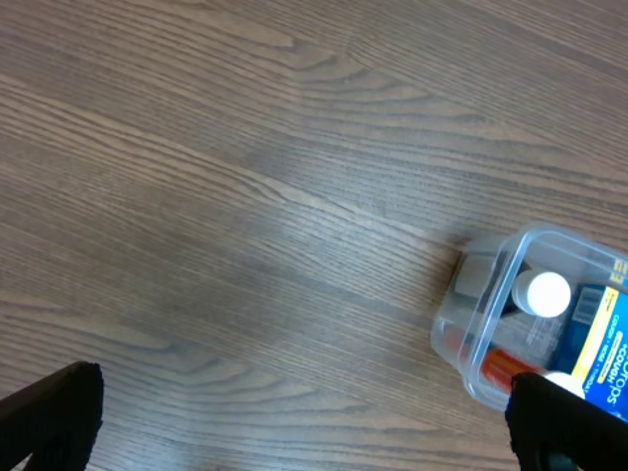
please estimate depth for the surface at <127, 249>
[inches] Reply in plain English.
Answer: The range from the camera to the surface at <127, 249> is 13.8 inches.
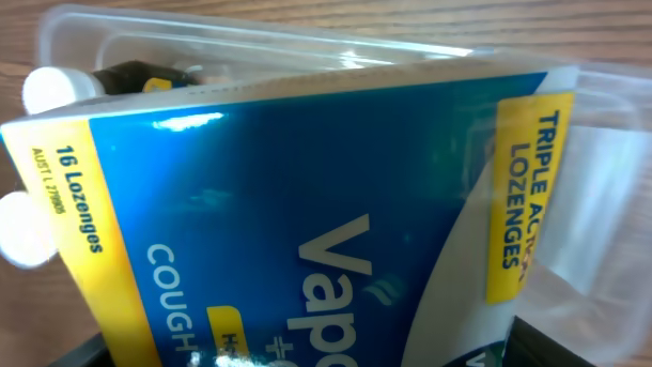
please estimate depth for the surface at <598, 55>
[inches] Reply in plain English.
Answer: The range from the camera to the surface at <598, 55> is 8.7 inches.
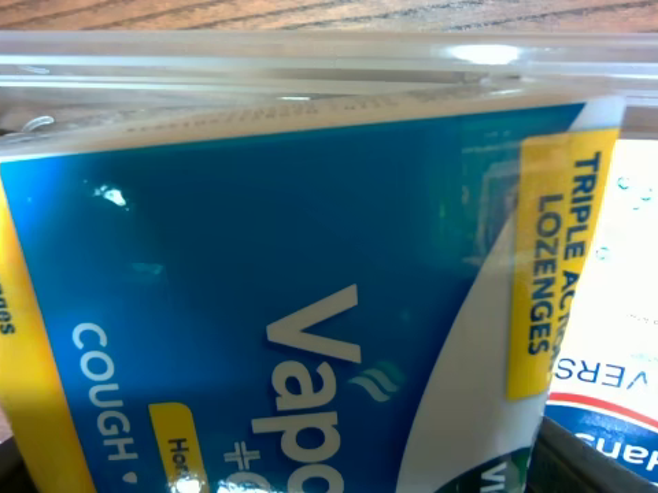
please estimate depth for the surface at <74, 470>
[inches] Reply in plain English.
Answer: The range from the camera to the surface at <74, 470> is 2.3 inches.
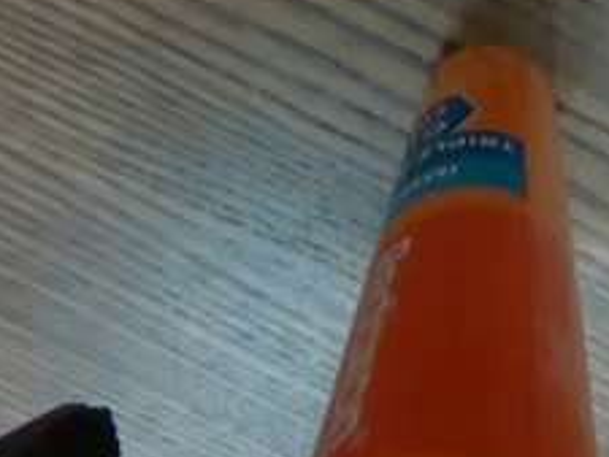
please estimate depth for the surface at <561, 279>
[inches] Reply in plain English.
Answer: The range from the camera to the surface at <561, 279> is 4.1 inches.
